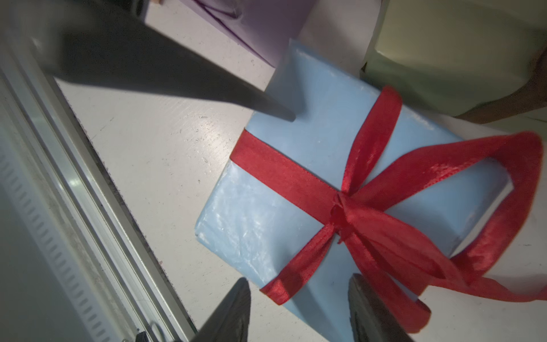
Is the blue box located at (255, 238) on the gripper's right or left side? From what I can see, left.
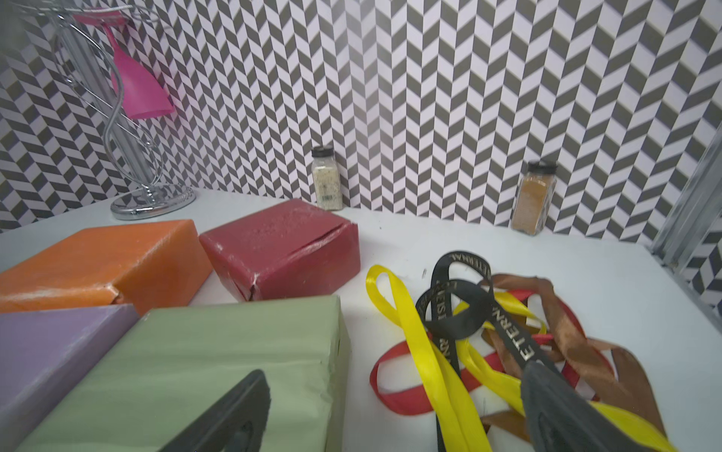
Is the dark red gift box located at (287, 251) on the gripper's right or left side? From what I can see, left.
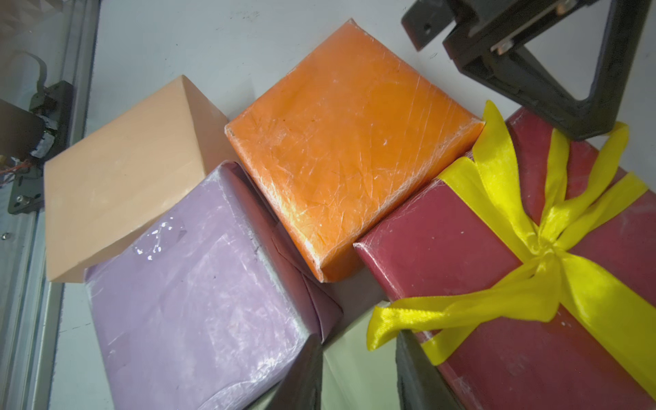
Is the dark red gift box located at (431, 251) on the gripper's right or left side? From what I can see, right.
